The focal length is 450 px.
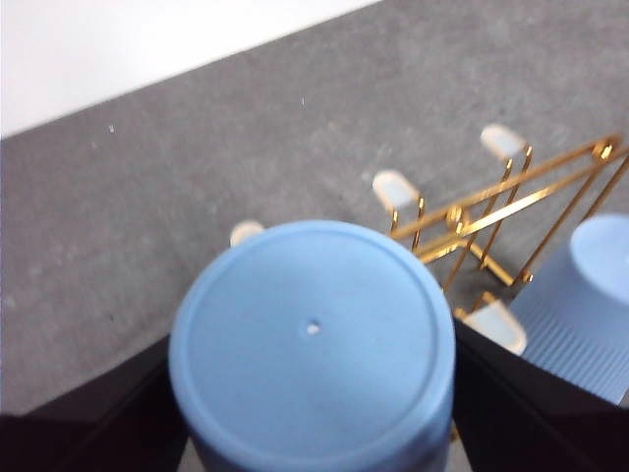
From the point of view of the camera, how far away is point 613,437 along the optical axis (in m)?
0.063

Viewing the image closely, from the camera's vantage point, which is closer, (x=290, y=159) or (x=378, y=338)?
(x=378, y=338)

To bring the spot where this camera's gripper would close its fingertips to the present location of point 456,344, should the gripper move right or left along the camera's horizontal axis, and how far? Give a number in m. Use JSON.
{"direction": "right", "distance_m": 0.033}

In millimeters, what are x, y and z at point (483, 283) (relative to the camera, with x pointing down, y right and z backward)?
(40, 137, -379)

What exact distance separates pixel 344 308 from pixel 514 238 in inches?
14.12

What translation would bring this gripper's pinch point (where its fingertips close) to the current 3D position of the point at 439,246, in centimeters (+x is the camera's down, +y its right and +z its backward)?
(-2.3, 5.1, -6.1)

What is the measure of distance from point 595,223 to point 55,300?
0.396 m

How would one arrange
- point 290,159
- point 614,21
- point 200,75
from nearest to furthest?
1. point 290,159
2. point 200,75
3. point 614,21

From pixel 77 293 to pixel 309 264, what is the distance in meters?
0.350

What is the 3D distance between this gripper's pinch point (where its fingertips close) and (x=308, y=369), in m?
0.047

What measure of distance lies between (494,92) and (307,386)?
0.535 m

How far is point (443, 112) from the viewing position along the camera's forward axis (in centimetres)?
51.4

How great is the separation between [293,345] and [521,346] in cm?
14.3

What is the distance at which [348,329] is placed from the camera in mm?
90

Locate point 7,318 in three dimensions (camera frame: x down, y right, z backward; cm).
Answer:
(6.7, -25.8, -36.7)

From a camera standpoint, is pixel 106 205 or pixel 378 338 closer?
pixel 378 338

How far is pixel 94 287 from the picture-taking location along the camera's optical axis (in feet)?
1.256

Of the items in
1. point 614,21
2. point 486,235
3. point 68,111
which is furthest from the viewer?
point 614,21

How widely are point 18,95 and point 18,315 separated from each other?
249 millimetres

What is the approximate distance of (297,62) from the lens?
1.893 ft

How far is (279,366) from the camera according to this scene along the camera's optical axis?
8.6 centimetres

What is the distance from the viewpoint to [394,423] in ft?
0.259

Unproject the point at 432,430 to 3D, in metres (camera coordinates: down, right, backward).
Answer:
(0.035, 0.020, -0.081)

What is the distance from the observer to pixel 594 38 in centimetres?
59.8

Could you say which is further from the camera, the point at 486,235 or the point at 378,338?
the point at 486,235

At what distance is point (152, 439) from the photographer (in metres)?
0.095

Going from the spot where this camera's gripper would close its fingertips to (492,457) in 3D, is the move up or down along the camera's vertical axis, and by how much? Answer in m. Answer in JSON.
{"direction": "down", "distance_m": 0.021}
